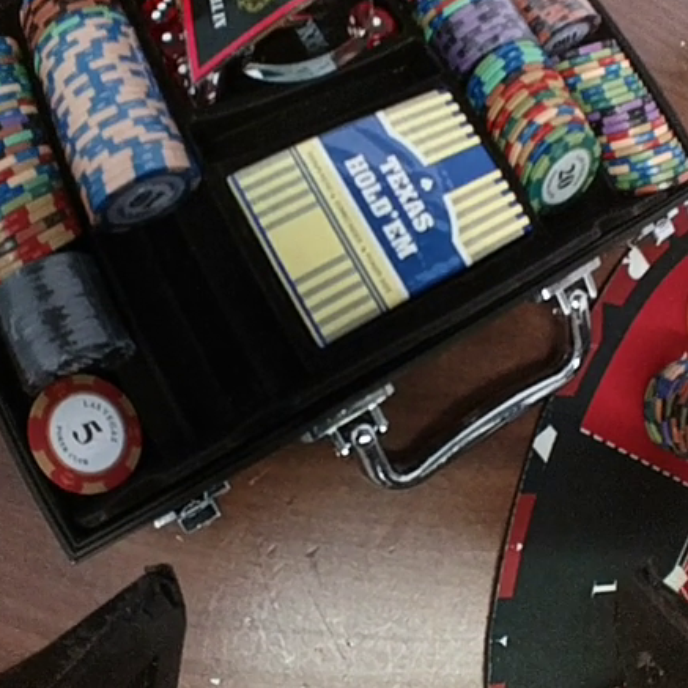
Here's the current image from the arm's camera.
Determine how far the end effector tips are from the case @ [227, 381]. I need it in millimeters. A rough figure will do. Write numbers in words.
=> ninety-six millimetres
